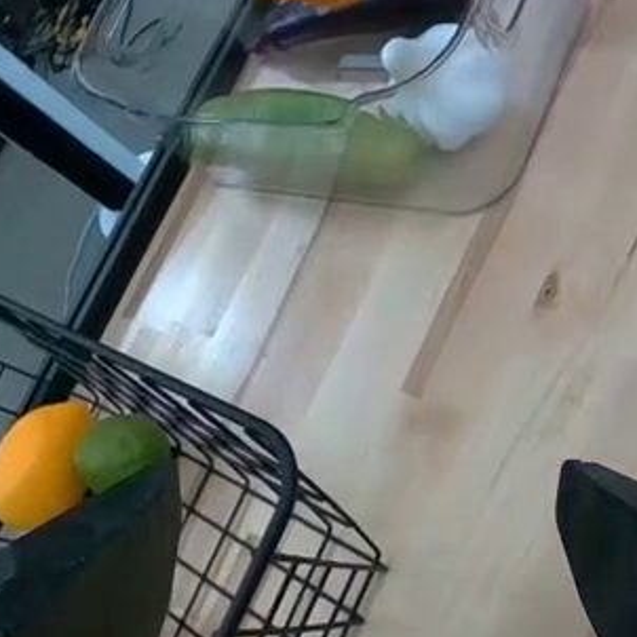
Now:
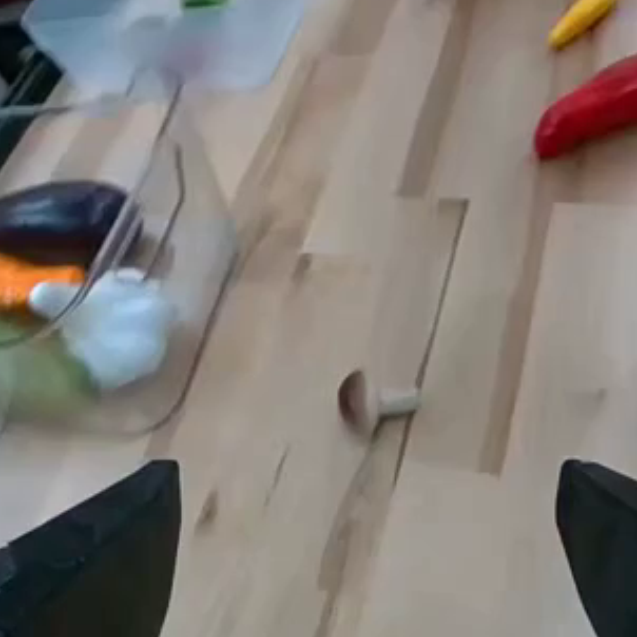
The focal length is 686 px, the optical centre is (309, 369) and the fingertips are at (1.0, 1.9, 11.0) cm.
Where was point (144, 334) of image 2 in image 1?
[495, 85]
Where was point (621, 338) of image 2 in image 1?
out of view
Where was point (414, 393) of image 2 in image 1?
out of view
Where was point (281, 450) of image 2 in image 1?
out of view
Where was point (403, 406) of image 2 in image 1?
out of view
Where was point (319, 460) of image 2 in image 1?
out of view
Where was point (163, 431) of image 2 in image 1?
[497, 209]
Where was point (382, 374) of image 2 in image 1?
out of view
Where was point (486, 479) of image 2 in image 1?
out of view
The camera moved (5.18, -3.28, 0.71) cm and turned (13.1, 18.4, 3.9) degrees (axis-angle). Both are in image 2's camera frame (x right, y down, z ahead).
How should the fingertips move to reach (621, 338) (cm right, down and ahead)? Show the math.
Same point in image 1: out of view, so can't triangulate
Depth ≈ 30.6 cm
Right of the camera = (x − centre x) × depth / focal length = (621 − 309) × 30.6 / 686 = 13.9 cm
Down from the camera = (y − centre y) × depth / focal length = (338 − 369) × 30.6 / 686 = -1.4 cm
From the fingertips = (right, down, depth) − fingertips = (13.9, -1.4, 30.6) − (1.0, 1.9, 11.0) = (12.9, -3.3, 19.6) cm
Would the fingertips close on that exact spot? no
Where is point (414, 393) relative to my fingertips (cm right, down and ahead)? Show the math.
Same point in image 1: out of view, so can't triangulate
Depth ≈ 31.4 cm
Right of the camera = (x − centre x) × depth / focal length = (414 − 309) × 31.4 / 686 = 4.8 cm
Down from the camera = (y − centre y) × depth / focal length = (393 − 369) × 31.4 / 686 = 1.1 cm
From the fingertips = (right, down, depth) − fingertips = (4.8, 1.1, 31.4) − (1.0, 1.9, 11.0) = (3.8, -0.8, 20.4) cm
Would the fingertips close on that exact spot? no
